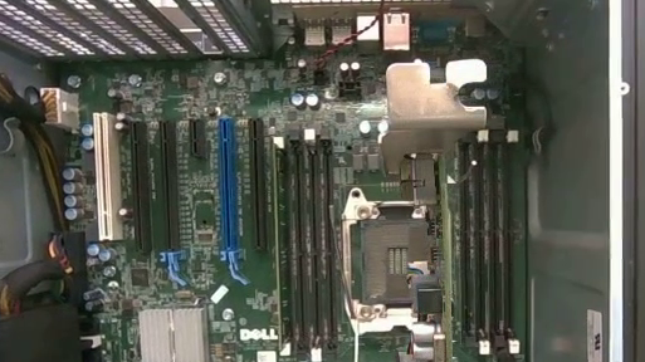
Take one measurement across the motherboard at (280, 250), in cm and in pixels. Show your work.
Actual span: about 30.8 cm
Edges: (89, 273), (524, 222)
Apparent span = sqrt((524 - 89)^2 + (273 - 222)^2) = 438 px
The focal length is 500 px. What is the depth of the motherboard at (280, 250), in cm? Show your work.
Distance = focal length * actual span / apparent span = 500 * 30.8 / 438 = 35.2 cm
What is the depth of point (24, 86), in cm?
31.5
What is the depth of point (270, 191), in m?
0.344
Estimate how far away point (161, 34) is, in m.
0.294
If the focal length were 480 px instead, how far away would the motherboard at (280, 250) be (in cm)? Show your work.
Distance = focal length * actual span / apparent span = 480 * 30.8 / 438 = 33.8 cm
